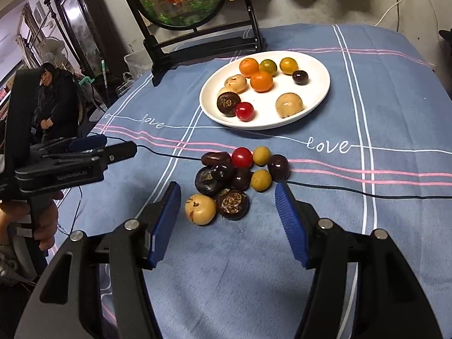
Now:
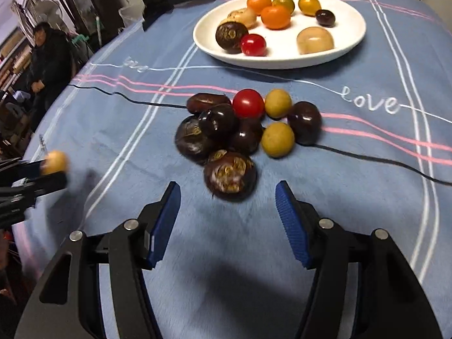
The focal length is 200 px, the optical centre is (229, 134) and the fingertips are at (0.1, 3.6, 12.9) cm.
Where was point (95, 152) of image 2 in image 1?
[129, 192]
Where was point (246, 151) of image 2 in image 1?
[242, 189]
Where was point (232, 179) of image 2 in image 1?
[233, 205]
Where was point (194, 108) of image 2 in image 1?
[207, 162]
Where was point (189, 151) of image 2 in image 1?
[205, 190]
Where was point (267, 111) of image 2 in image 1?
[255, 161]
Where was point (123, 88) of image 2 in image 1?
[146, 142]
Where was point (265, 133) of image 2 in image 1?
[253, 176]
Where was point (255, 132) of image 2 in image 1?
[247, 177]
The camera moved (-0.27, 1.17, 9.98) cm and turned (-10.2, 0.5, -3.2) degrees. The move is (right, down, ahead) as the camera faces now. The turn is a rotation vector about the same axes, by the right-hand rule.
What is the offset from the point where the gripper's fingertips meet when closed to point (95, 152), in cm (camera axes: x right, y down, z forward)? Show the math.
Same point in image 1: (129, 192)
Lens distortion: too large to triangulate
Estimated depth ≈ 22.6 cm
Right of the camera ≈ -18.1 cm
Down from the camera ≈ 2.4 cm
Offset = (right, down, depth) - fingertips = (-18.1, 2.4, 22.6) - (0.1, 3.6, 12.9) = (-18.2, -1.2, 9.7) cm
Would the fingertips close on that exact spot? no
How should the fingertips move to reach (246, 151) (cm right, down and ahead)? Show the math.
Same point in image 1: (242, 189)
Lens distortion: small
With the camera's turn undone = (242, 189) rotated by (10.2, -0.5, 3.2) degrees = (238, 153)
Shift in x = 238 - 246 = -8 px, too small to triangulate
Estimated depth ≈ 16.3 cm
Right of the camera = (x - centre x) × depth / focal length = (246 - 229) × 16.3 / 200 = 1.4 cm
Down from the camera = (y - centre y) × depth / focal length = (151 - 134) × 16.3 / 200 = 1.4 cm
Offset = (right, down, depth) - fingertips = (1.4, 1.4, 16.3) - (0.1, 3.6, 12.9) = (1.3, -2.2, 3.4) cm
Would the fingertips close on that exact spot? no
